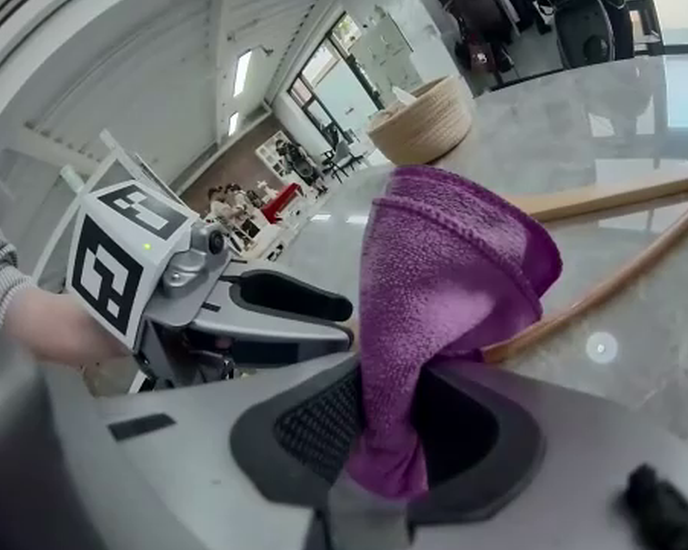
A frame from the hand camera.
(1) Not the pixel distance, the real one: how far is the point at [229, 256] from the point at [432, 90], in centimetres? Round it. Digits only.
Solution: 32
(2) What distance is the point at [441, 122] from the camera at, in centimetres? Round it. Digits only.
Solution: 27
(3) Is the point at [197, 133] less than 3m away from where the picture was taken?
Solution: no
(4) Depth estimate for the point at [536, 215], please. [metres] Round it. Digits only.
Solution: 0.13
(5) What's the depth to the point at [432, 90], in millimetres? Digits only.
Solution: 237
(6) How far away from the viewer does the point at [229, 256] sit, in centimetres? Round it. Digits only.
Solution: 20
